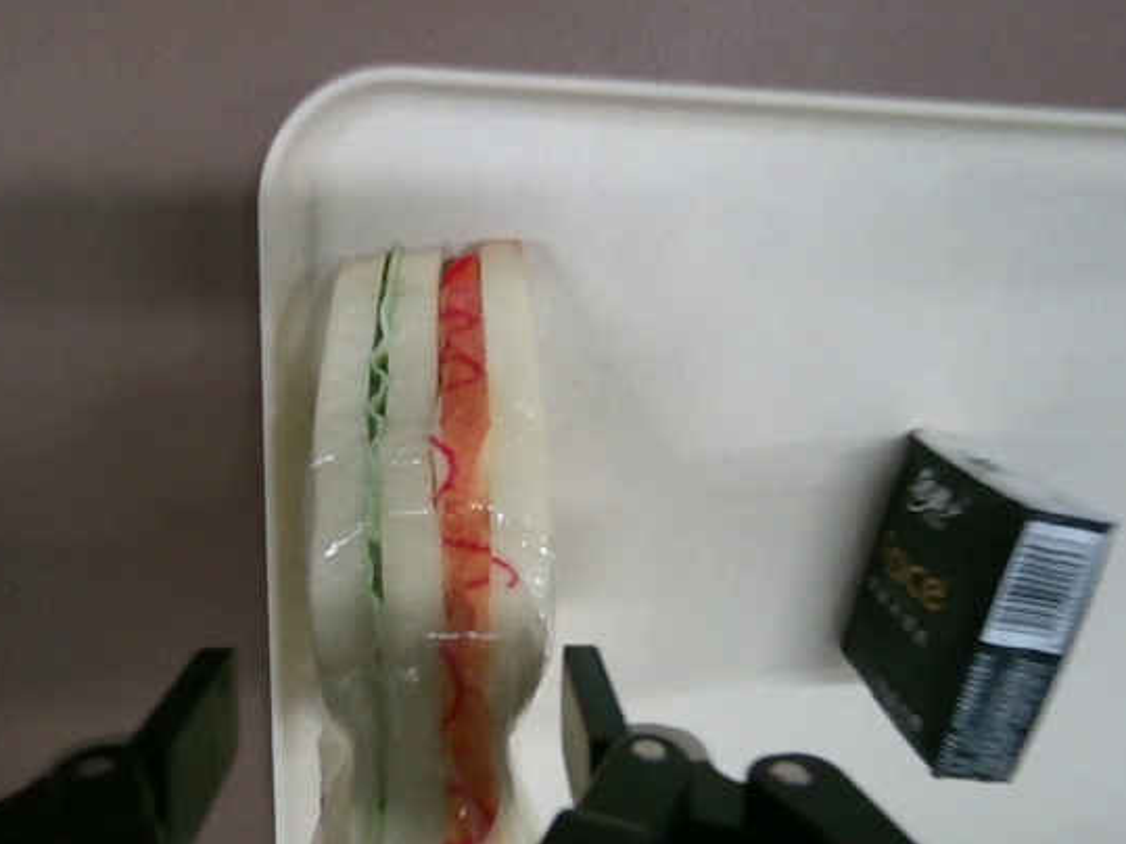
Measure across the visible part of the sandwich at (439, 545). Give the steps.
Actual span ≈ 5.0 cm
Edges: (309, 549), (551, 543)
Span in the image = √((551 − 309)² + (549 − 543)²) = 242 px
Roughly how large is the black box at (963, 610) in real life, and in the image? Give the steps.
Actual span ≈ 7.2 cm
Edges: (911, 746), (1014, 482)
Span in the image = √((1014 − 911)² + (746 − 482)²) = 283 px
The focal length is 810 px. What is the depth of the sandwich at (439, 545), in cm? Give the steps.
Depth = focal length × actual span ÷ span in the image = 810 × 5.0 ÷ 242 = 16.7 cm
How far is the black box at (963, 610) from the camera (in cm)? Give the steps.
Depth = focal length × actual span ÷ span in the image = 810 × 7.2 ÷ 283 = 20.6 cm
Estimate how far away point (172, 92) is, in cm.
19.9
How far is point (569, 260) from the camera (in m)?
0.213
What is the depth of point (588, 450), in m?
0.226
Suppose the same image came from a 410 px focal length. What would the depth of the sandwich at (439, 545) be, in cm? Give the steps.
Depth = focal length × actual span ÷ span in the image = 410 × 5.0 ÷ 242 = 8.5 cm
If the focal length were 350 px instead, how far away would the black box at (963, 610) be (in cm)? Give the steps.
Depth = focal length × actual span ÷ span in the image = 350 × 7.2 ÷ 283 = 8.9 cm
